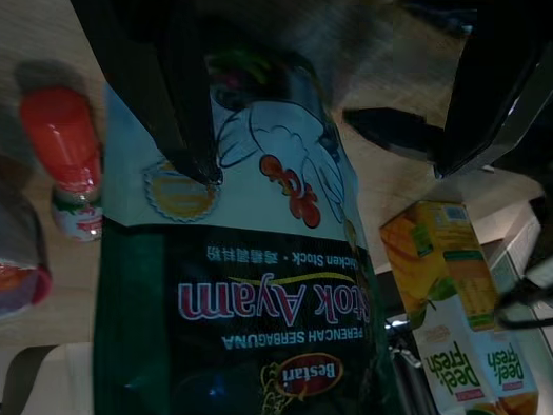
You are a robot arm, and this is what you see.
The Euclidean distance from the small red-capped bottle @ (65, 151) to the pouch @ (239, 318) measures 126mm.
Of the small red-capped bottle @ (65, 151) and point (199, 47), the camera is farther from the small red-capped bottle @ (65, 151).
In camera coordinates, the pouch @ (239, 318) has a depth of 134mm.
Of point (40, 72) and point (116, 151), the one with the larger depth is point (40, 72).
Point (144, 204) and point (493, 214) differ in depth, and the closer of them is point (144, 204).
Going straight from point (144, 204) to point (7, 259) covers 97mm.
